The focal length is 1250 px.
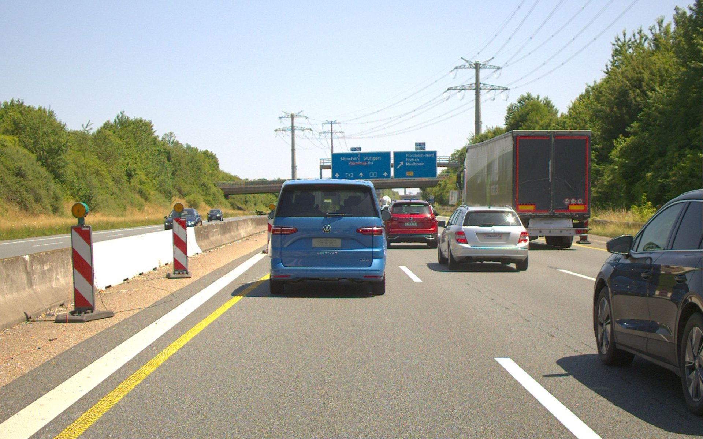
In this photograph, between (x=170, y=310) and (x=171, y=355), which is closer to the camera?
(x=171, y=355)

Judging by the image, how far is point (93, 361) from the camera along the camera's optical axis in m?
11.8

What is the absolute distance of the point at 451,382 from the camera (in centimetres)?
1054

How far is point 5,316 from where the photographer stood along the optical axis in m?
14.7

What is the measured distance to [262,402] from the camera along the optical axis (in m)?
9.57

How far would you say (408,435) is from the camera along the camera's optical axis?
8153 mm

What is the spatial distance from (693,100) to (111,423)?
6470cm

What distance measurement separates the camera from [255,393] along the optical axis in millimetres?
9897

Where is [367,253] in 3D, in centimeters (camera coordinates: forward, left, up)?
(1956, -28, -60)

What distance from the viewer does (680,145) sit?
72.6 m

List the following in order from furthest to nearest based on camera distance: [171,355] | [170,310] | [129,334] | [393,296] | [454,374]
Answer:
[393,296] → [170,310] → [129,334] → [171,355] → [454,374]

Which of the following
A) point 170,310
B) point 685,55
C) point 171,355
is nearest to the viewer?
point 171,355

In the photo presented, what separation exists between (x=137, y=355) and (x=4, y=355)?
52.3 inches

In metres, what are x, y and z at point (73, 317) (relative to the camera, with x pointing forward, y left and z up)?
(15.70, 3.45, -1.28)

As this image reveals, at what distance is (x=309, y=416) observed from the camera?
894 cm

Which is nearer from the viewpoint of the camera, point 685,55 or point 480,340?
point 480,340

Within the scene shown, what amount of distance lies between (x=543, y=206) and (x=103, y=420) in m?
32.7

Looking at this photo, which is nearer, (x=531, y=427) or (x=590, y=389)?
(x=531, y=427)

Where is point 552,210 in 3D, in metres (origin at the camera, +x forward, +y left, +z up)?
(40.31, -6.54, 0.13)

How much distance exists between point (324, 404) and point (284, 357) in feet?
9.45

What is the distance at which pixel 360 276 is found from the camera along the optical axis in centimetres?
1947

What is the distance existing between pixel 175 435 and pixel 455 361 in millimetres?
4407

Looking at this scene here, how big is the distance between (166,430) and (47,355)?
4.36 metres
